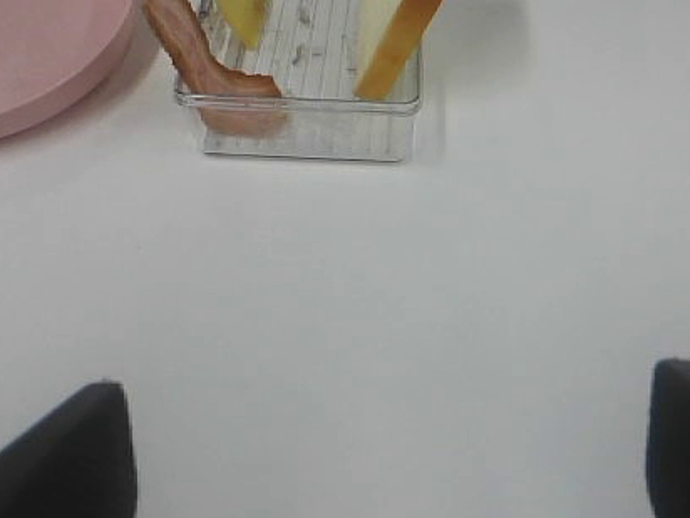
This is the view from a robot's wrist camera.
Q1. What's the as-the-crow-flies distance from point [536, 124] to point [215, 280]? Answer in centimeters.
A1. around 21.0 cm

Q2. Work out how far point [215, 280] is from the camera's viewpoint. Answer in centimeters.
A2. around 42.8 cm

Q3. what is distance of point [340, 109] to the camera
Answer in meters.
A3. around 0.440 m

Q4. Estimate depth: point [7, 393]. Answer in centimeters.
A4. around 39.3 cm

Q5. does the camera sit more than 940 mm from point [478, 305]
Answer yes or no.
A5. no

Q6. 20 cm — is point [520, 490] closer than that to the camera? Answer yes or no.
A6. no

